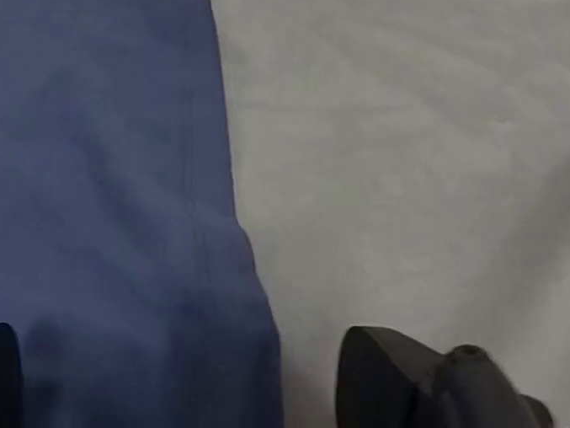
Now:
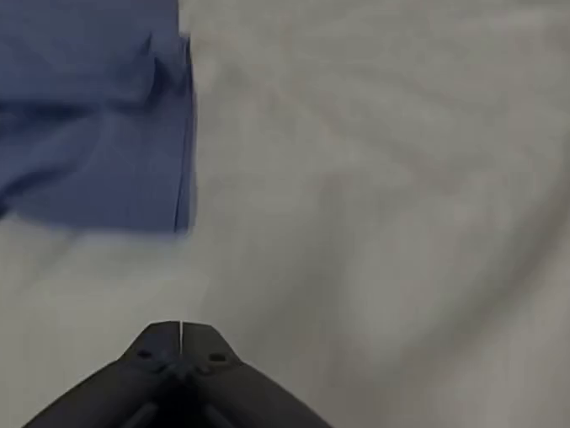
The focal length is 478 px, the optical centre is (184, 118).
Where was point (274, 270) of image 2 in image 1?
[290, 189]
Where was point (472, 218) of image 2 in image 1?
[497, 158]
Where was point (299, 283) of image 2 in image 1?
[317, 203]
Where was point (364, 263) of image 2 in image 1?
[385, 189]
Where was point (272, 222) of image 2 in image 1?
[289, 144]
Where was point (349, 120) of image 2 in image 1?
[371, 61]
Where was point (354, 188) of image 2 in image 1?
[376, 120]
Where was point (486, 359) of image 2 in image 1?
[516, 293]
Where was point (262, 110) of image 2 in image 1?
[282, 47]
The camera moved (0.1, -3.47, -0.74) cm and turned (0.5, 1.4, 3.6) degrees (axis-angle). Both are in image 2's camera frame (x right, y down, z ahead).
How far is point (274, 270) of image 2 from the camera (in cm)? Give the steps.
Same point in image 1: (290, 189)
Lens distortion: too large to triangulate
Estimated depth ≈ 18.1 cm
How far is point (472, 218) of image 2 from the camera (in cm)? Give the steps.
Same point in image 1: (497, 158)
Lens distortion: too large to triangulate
Estimated depth ≈ 19.0 cm
